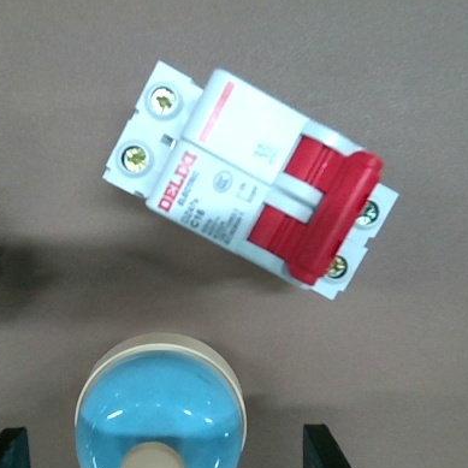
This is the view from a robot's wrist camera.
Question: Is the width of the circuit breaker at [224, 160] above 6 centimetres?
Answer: no

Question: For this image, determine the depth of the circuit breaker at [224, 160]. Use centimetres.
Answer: 10.6 centimetres.

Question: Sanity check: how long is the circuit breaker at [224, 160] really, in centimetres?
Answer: It comes to about 7.4 centimetres.

